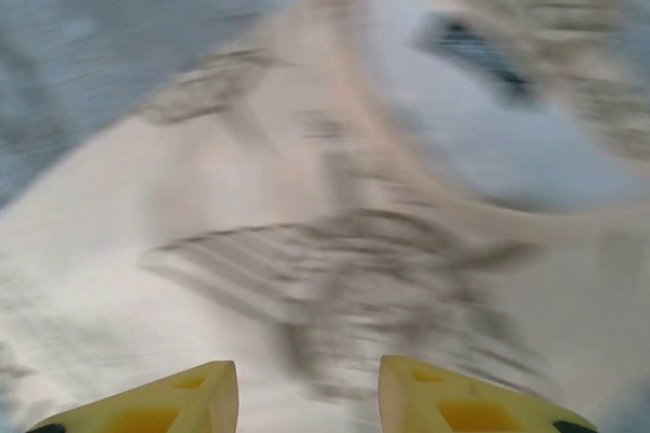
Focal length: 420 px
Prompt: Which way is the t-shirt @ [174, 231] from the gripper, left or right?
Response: Left.

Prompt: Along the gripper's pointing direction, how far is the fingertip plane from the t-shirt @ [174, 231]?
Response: About 106 millimeters.

